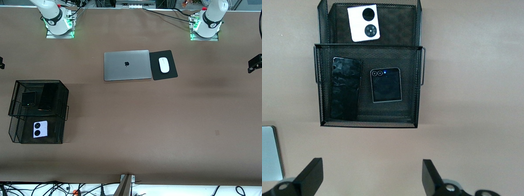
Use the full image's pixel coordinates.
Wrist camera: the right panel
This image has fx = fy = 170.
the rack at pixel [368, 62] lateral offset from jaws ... left: 0.027 m
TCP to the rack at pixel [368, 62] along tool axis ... 0.267 m
